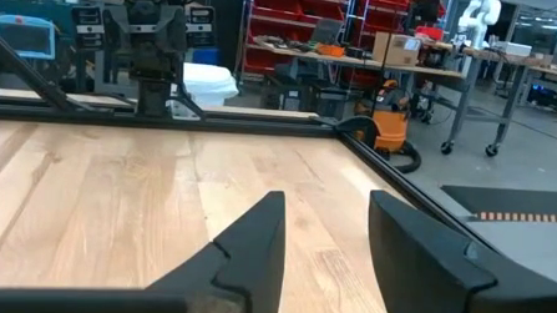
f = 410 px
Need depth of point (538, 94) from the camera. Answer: 19.8ft.
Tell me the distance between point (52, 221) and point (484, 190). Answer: My estimate is 10.1ft.
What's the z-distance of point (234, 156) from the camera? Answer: I'd estimate 2.1ft.
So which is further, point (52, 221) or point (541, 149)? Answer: Point (541, 149) lies farther out.
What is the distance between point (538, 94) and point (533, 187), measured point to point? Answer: Looks like 12.1ft.
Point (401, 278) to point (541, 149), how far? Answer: It's about 16.3ft.
